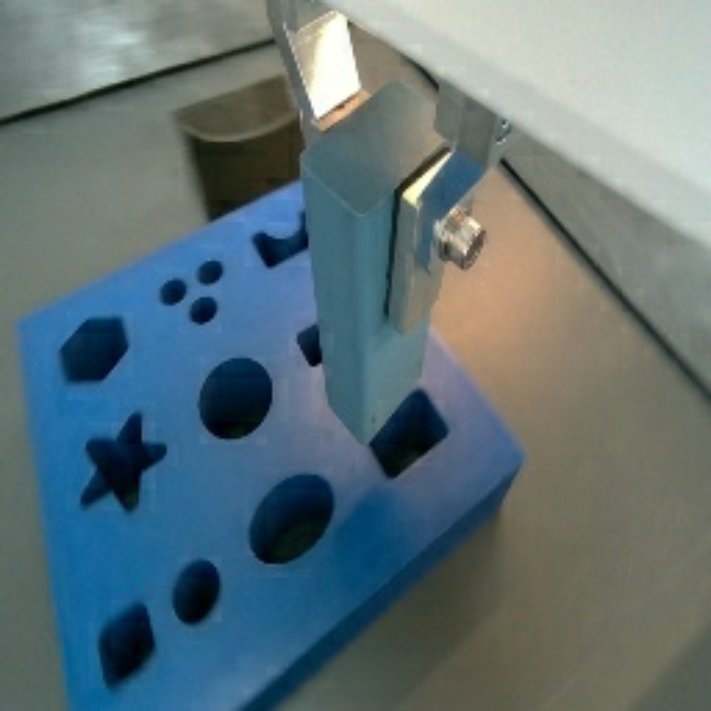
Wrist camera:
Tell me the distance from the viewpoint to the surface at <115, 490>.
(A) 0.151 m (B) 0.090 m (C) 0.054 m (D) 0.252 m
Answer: D
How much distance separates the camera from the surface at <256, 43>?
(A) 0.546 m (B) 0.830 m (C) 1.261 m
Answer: A
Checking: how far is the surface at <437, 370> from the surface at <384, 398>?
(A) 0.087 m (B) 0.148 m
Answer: A
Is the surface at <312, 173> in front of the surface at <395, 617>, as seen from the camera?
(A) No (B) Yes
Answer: B
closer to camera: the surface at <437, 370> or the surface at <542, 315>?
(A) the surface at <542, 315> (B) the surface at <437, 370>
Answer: B
